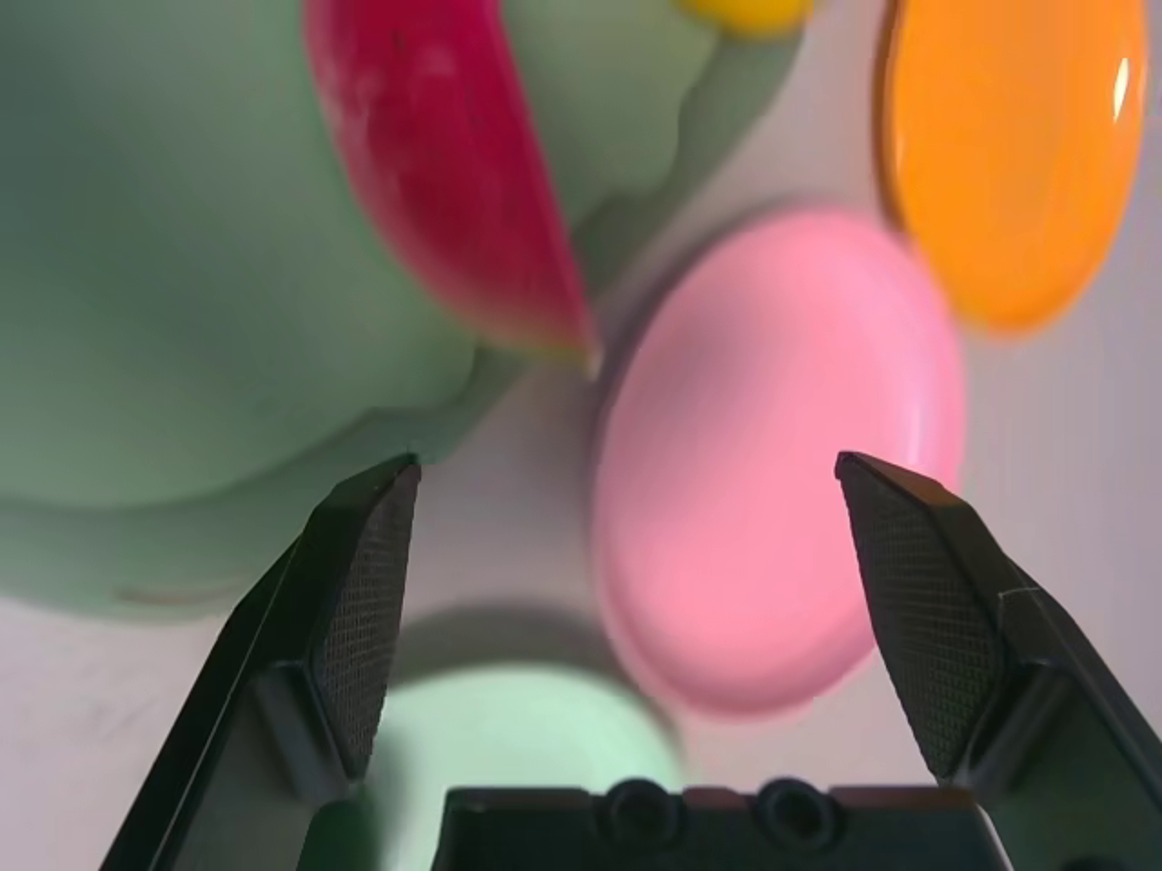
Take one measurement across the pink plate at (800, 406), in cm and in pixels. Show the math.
Actual size ≈ 18.3 cm
Edges: (657, 696), (885, 234)
Size in pixels = √((885 - 657)² + (696 - 234)²) = 515 px
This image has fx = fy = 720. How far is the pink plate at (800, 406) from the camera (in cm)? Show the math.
Depth = focal length × actual size / size in pixels = 720 × 18.3 / 515 = 25.6 cm
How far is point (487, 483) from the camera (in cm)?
21.5
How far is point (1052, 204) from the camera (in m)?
0.318
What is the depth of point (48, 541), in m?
0.162
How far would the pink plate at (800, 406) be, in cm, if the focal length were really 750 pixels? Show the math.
Depth = focal length × actual size / size in pixels = 750 × 18.3 / 515 = 26.7 cm
